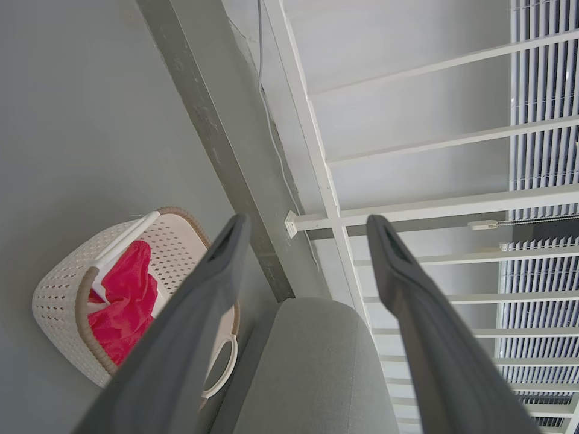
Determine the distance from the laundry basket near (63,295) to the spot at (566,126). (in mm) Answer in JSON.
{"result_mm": 1032}
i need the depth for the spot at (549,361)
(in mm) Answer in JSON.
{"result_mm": 1031}
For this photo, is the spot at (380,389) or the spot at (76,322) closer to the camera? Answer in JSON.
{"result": "spot at (76,322)"}
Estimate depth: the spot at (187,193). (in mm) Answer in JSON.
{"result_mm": 679}
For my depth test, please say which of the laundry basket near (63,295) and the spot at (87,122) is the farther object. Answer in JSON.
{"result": "spot at (87,122)"}
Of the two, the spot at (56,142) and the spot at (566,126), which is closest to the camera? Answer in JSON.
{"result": "spot at (56,142)"}
